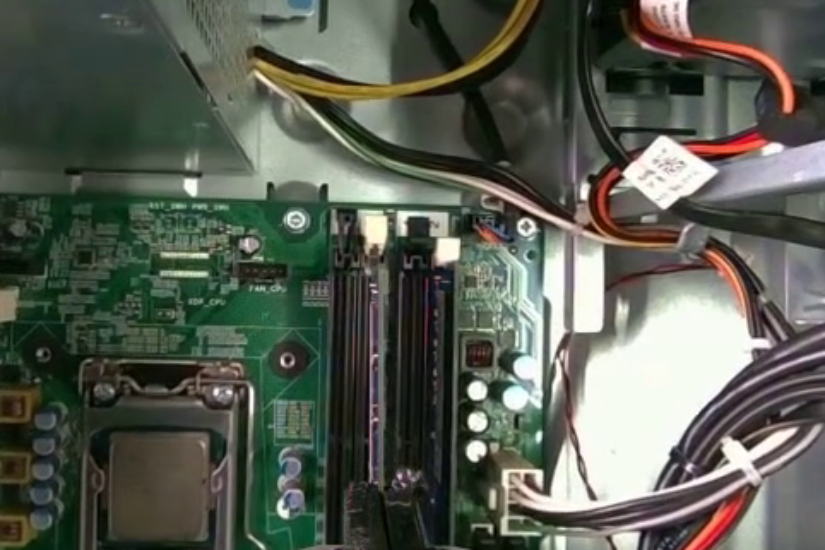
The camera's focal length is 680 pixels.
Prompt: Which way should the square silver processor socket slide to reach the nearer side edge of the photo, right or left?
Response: left

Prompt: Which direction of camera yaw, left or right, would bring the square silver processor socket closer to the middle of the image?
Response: left

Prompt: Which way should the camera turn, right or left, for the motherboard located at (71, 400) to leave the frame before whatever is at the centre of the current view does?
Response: right

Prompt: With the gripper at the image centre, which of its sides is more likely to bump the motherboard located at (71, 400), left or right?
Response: left

